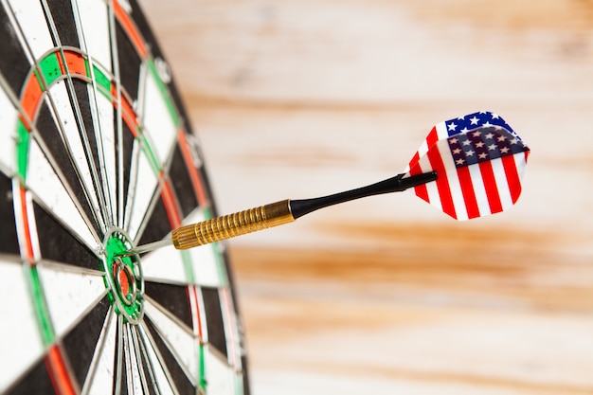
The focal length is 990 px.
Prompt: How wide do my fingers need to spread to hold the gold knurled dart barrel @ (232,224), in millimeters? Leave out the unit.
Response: 7

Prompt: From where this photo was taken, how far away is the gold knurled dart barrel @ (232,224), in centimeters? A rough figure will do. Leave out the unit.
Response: 33

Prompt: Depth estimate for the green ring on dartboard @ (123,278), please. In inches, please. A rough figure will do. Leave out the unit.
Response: 14

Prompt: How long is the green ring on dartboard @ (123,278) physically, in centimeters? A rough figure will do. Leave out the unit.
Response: 3

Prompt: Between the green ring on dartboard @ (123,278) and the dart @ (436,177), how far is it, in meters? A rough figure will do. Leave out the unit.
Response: 0.11

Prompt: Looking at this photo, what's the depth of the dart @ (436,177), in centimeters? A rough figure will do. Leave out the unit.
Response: 33

